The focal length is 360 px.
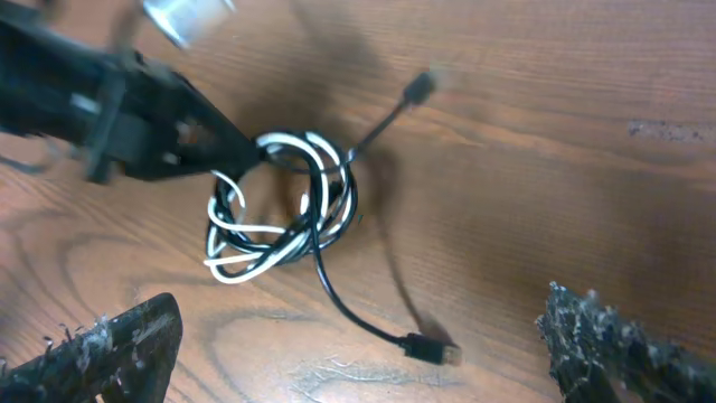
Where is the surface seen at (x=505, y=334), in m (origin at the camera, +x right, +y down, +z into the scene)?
(0.100, 0.089, 0.239)

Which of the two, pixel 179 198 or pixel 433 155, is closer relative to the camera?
pixel 433 155

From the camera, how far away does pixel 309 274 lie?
0.29 m

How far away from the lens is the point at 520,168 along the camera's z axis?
284 mm

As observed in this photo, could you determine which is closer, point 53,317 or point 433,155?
point 433,155

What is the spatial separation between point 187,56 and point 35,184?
0.777 ft

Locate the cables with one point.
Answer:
[285,213]

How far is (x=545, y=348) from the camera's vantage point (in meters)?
0.09

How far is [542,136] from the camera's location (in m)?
0.29

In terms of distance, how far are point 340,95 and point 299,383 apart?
26.0 cm

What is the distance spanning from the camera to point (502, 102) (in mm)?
314

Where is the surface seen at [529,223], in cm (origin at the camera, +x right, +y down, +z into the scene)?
(12.8, 1.7, 26.5)

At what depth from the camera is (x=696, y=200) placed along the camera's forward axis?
243 mm

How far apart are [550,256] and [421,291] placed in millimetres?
93

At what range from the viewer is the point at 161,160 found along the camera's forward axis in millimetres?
225

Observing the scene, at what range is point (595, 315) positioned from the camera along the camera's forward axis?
7.4 cm

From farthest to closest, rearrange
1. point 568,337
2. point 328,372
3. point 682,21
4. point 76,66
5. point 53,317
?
1. point 53,317
2. point 682,21
3. point 328,372
4. point 76,66
5. point 568,337

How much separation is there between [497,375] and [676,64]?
0.925 feet
